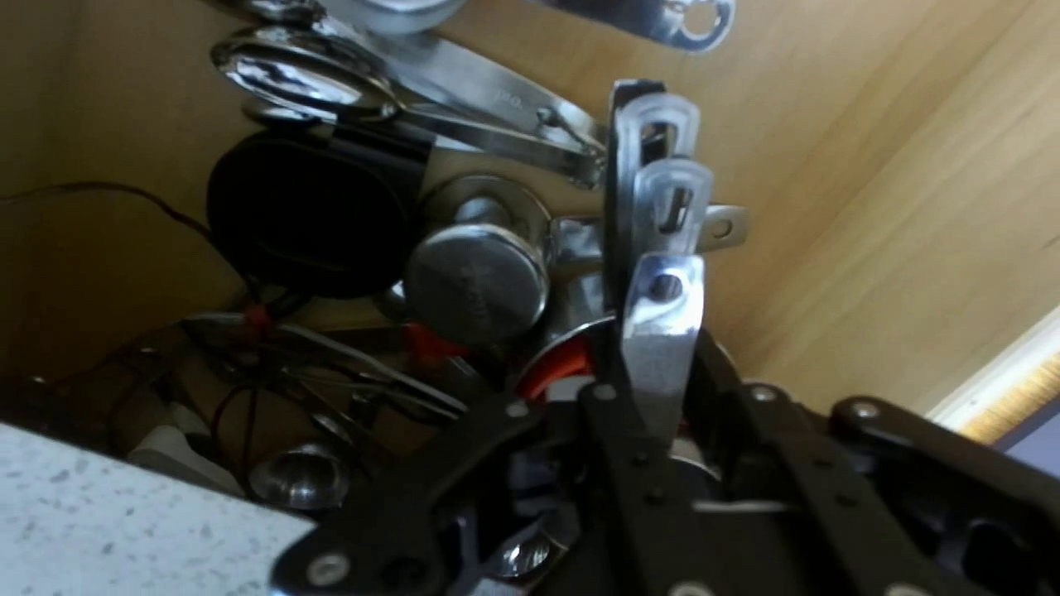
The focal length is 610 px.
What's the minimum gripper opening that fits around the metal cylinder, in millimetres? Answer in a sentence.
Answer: It measures about 42 millimetres.
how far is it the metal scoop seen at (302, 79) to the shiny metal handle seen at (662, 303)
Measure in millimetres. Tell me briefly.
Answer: Best guess: 118 millimetres.
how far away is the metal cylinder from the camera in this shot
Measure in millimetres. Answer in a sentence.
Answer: The depth is 188 millimetres.
